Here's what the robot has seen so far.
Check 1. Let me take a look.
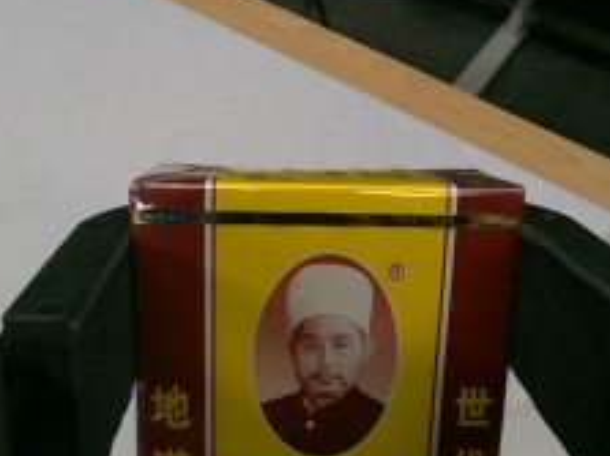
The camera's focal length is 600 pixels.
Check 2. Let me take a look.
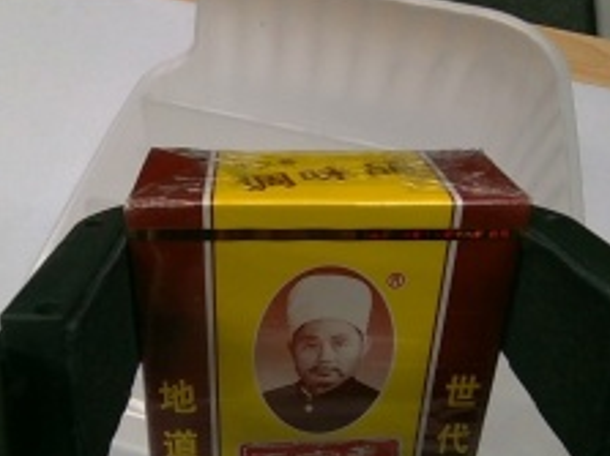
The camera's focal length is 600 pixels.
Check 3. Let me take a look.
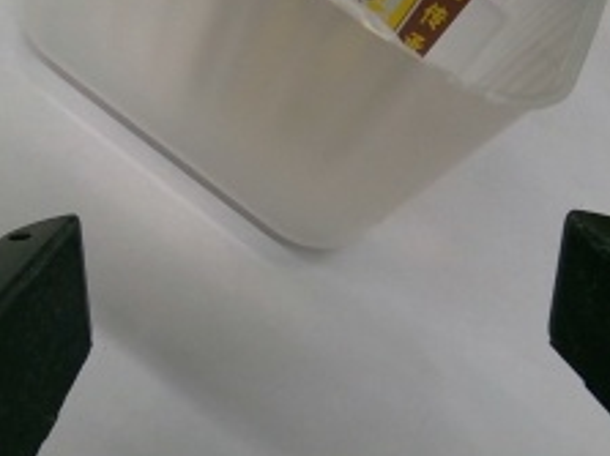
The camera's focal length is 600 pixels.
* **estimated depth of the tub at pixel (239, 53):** 130 millimeters
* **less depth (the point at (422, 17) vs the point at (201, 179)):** The point at (422, 17)
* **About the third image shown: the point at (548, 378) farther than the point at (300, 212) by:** 47 millimeters
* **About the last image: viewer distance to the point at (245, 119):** 147 millimeters
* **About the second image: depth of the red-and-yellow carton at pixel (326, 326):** 90 millimeters
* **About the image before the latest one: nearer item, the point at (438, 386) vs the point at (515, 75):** The point at (438, 386)
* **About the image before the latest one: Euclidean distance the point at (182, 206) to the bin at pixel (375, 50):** 157 millimeters
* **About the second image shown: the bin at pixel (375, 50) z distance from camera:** 218 millimeters
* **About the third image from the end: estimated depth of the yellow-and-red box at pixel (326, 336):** 90 millimeters
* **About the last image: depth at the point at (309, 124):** 137 millimeters
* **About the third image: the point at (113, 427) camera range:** 146 millimeters
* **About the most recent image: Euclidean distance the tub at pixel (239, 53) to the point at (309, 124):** 23 millimeters
